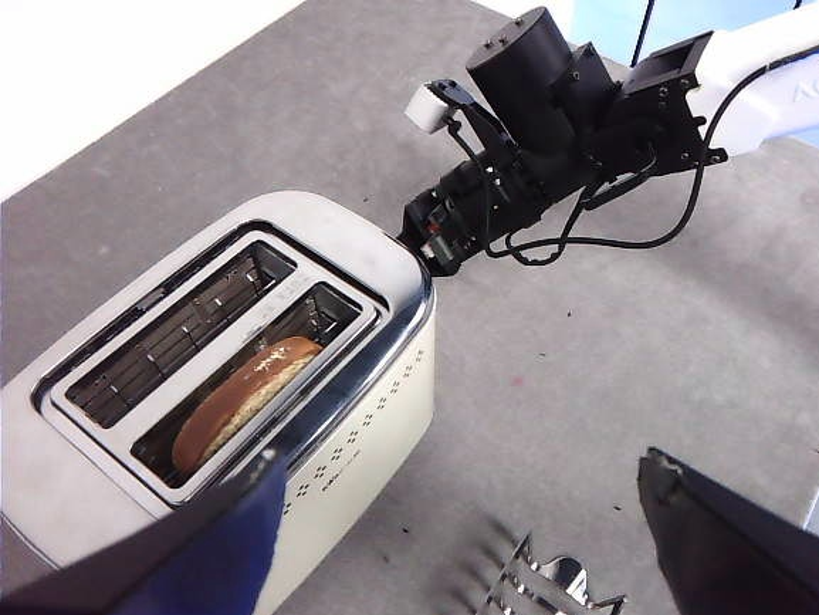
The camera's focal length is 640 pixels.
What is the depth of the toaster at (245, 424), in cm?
41.6
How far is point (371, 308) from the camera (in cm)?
38.0
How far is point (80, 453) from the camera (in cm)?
32.8
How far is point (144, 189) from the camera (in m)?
0.660
